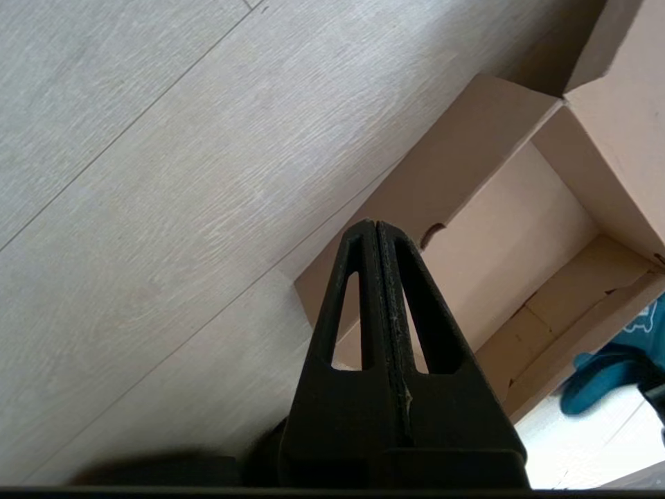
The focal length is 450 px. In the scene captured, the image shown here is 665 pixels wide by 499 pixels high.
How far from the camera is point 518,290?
0.629 metres

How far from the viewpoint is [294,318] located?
0.547 m

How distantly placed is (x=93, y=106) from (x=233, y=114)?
0.116 m

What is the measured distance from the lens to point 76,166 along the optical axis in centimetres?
39.7

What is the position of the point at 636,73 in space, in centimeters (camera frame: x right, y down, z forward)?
(27.1, -15.6, 39.6)

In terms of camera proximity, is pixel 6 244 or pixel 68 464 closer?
pixel 6 244

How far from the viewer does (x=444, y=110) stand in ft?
1.544

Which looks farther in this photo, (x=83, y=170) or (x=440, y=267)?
(x=440, y=267)

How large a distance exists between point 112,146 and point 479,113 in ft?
1.100

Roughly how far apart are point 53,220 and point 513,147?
411mm

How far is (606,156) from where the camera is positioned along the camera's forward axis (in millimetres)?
405

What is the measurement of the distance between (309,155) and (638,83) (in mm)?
307

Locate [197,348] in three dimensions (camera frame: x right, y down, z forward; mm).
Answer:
(-159, 116, 526)

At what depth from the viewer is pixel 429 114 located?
468mm

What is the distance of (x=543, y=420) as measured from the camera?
32.87 inches

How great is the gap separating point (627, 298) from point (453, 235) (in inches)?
9.13

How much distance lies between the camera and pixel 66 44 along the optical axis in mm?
353

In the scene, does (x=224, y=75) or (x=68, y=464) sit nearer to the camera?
(x=224, y=75)

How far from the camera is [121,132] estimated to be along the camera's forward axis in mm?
395

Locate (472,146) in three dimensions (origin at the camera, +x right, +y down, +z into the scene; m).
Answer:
(0.127, -0.094, 0.410)

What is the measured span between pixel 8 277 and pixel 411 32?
1.463 feet
